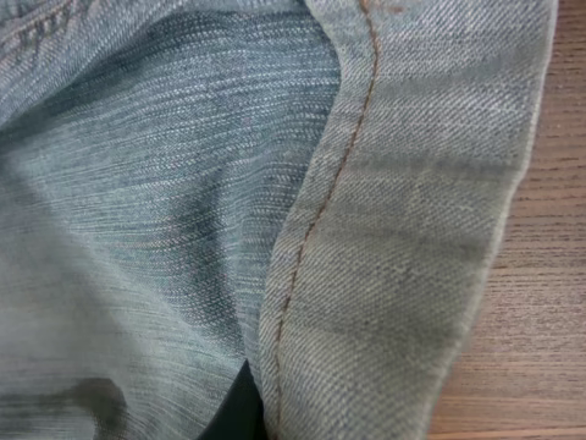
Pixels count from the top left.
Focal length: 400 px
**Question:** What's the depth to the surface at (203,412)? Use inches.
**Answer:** Depth: 7.8 in.

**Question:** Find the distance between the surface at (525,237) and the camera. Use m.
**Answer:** Approximately 0.164 m.

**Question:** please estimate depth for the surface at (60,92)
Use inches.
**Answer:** Maybe 5.6 in.

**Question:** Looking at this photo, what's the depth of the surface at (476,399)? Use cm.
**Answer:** Estimated at 19.3 cm.

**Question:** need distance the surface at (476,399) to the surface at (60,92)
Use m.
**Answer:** I'd say 0.226 m.

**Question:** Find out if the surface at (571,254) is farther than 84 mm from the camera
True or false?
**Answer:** true

